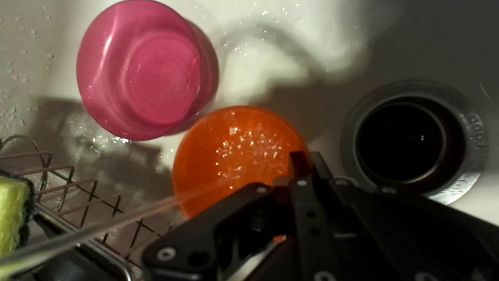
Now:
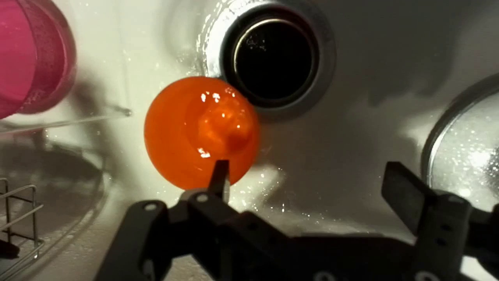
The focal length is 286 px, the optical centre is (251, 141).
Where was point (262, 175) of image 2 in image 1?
hidden
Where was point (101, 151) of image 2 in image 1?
hidden
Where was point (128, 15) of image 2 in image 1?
[278, 70]
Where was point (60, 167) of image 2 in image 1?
[163, 191]
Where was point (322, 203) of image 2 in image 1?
out of view
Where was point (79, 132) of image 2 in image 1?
hidden
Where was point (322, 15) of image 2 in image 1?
[481, 120]
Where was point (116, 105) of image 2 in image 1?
hidden
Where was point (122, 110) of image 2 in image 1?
hidden
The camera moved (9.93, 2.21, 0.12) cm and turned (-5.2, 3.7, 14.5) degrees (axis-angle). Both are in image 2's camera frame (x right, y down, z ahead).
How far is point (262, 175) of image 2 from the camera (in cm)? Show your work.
In image 1: hidden, so can't triangulate
Depth ≈ 27.0 cm
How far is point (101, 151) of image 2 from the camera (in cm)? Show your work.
In image 1: hidden, so can't triangulate
Depth ≈ 28.9 cm
